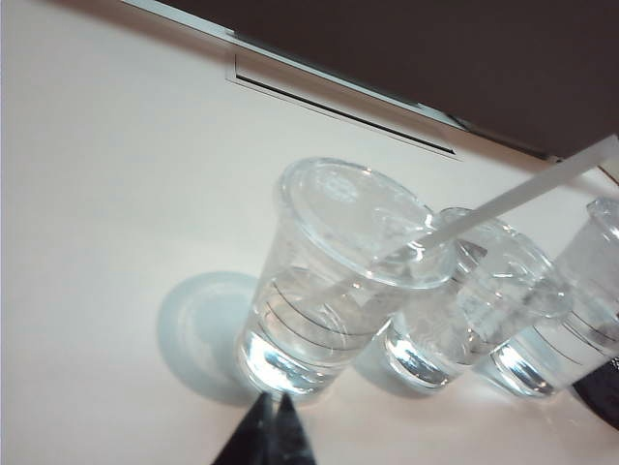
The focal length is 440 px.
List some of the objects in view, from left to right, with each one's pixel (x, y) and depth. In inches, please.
- clear plastic cup: [338, 265], 7.3 in
- clear plastic cup: [501, 284], 10.0 in
- clear plastic cup: [542, 360], 13.2 in
- white straw: [544, 181], 6.9 in
- dark brown panel: [544, 76], 31.6 in

